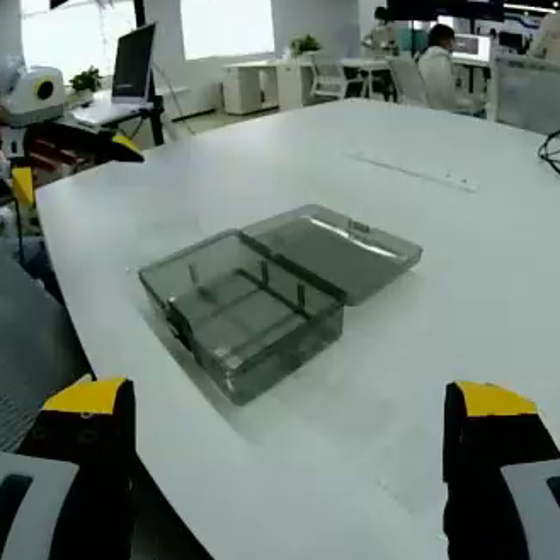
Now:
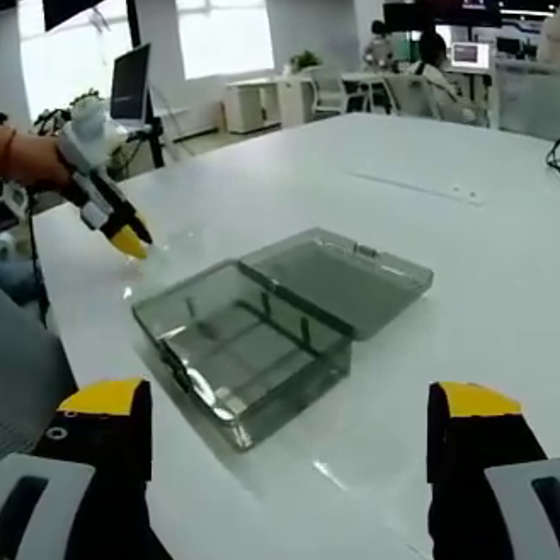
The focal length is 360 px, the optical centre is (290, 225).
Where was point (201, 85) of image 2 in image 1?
[201, 66]
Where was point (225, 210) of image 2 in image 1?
[225, 186]
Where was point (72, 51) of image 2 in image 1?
[72, 29]
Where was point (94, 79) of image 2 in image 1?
[94, 56]
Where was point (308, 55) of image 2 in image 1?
[309, 39]
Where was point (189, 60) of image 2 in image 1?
[189, 40]
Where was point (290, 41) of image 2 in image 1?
[291, 25]
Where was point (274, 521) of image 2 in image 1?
[270, 470]
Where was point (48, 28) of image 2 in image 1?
[53, 5]
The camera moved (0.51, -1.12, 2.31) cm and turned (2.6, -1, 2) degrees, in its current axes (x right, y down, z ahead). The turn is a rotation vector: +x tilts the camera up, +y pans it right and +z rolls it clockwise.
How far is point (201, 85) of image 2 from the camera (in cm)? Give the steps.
In image 1: (201, 66)
Lens distortion: too large to triangulate
Estimated depth ≈ 507.3 cm
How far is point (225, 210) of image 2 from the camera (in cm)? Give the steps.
In image 1: (225, 186)
Lens distortion: small
Without the rotation = (225, 186) rotated by (-2.6, 1, -2) degrees = (231, 205)
Shift in x = 231 − 225 = 6 px, too small to triangulate
Estimated depth ≈ 59.5 cm
